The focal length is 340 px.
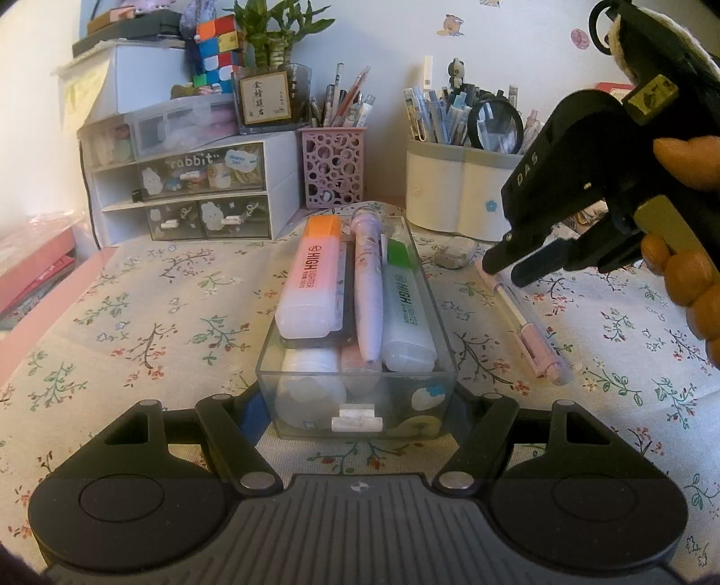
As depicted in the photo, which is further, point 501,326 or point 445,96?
point 445,96

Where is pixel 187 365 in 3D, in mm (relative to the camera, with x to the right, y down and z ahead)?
(-95, 34, 167)

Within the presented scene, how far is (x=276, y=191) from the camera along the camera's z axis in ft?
0.979

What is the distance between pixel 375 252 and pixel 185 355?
12.2cm

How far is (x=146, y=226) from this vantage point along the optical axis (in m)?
0.323

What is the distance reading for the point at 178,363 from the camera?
168mm

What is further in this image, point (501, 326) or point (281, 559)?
point (501, 326)

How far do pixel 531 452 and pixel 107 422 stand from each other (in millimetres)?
205

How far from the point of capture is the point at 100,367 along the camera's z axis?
16.0 cm

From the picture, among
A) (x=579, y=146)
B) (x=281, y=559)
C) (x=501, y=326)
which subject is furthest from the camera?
(x=501, y=326)

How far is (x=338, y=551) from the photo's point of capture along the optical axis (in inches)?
1.69

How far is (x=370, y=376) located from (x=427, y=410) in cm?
2.8

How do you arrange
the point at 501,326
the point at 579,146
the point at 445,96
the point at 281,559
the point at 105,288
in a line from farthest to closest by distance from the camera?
1. the point at 445,96
2. the point at 105,288
3. the point at 501,326
4. the point at 579,146
5. the point at 281,559

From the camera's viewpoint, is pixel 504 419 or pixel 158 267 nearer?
pixel 504 419

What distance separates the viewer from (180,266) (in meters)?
0.259

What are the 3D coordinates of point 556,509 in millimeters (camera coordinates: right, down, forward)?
(37, 38, 46)

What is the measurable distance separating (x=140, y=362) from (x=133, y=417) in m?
0.115

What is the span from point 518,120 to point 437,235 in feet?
0.467

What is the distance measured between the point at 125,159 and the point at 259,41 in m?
0.182

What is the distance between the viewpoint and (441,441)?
0.134 meters

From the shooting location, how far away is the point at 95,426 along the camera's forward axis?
0.125 m

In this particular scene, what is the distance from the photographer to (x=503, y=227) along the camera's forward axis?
28.9 centimetres

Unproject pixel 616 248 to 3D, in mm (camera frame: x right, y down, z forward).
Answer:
(154, -33, 156)
